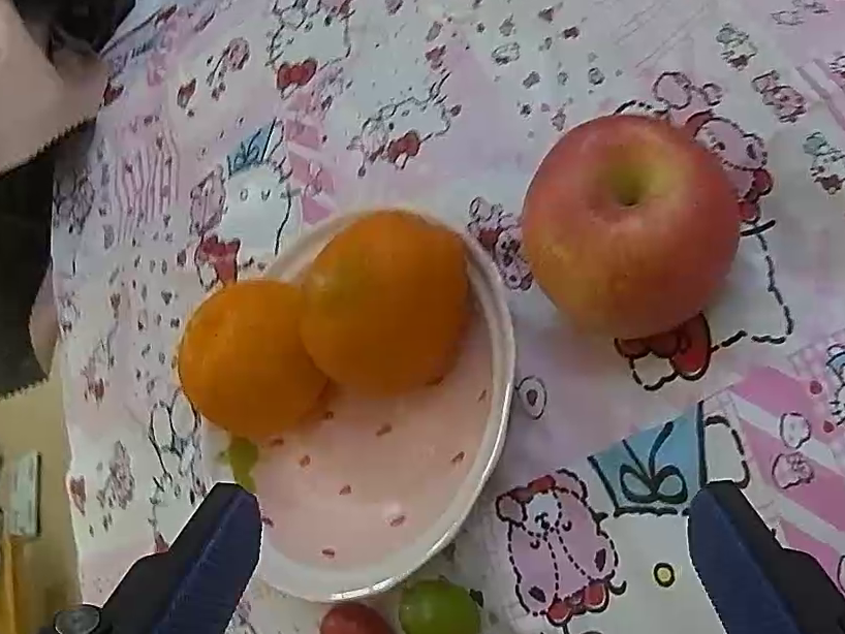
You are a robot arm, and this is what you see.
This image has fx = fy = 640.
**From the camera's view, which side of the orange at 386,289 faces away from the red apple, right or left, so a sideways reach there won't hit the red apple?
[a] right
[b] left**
b

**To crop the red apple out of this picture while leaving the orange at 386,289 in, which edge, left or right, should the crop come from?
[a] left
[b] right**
b

